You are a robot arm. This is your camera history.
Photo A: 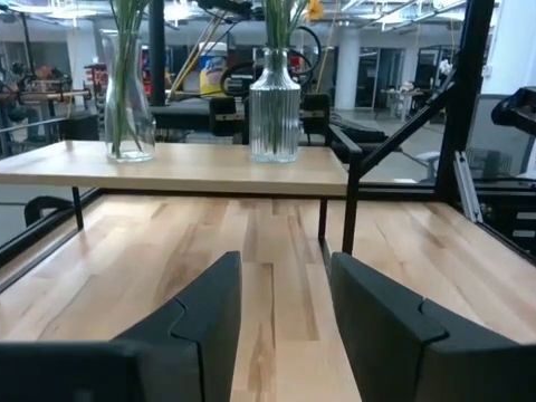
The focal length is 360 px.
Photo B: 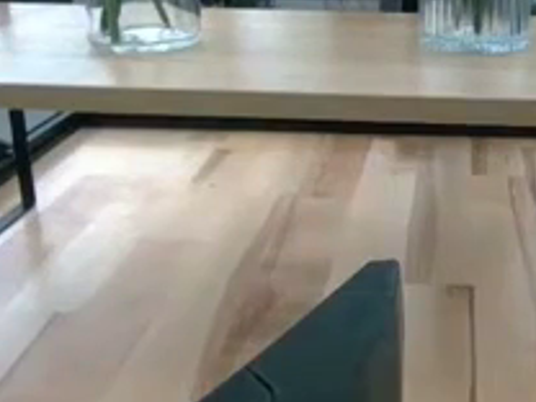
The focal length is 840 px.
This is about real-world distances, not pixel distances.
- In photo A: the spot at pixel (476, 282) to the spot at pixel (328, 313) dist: 17.9 centimeters
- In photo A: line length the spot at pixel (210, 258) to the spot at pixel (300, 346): 16.0 centimeters
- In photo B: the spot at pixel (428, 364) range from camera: 36.1 centimeters
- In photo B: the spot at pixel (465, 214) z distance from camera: 47.2 centimeters
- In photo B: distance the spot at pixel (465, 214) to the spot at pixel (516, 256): 5.1 centimeters
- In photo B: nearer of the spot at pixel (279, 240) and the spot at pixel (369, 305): The spot at pixel (369, 305)
